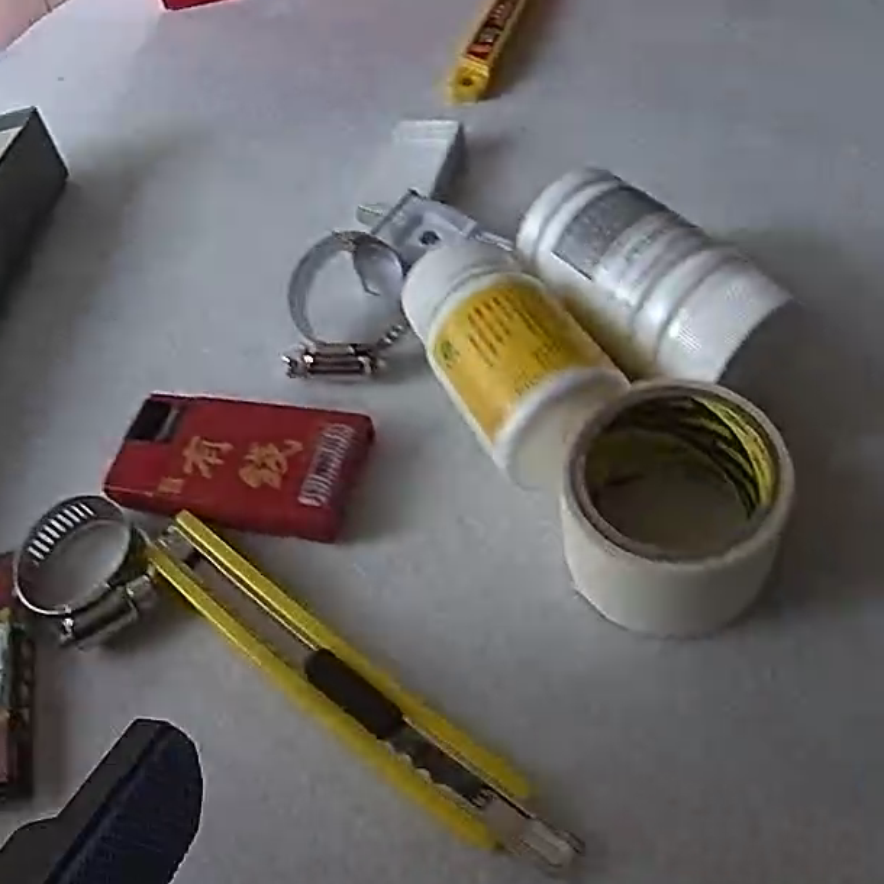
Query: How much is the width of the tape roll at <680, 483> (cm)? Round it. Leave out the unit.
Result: 4
